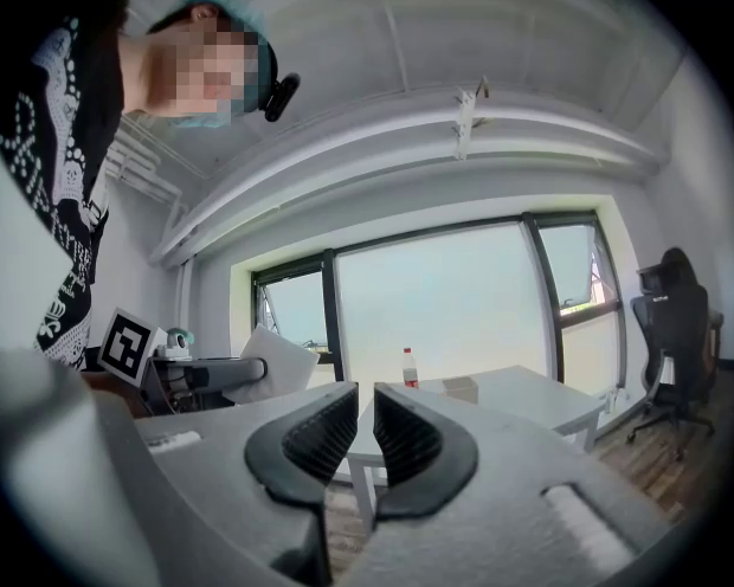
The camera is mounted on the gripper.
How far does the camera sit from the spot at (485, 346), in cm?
112.4 cm.
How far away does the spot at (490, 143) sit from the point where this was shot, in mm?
707 mm.
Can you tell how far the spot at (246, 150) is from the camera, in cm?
117.6 cm.
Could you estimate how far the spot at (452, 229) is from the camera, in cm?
124.7 cm.
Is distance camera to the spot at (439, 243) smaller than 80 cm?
No.
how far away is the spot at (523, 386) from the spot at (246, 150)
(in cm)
247.8 cm.
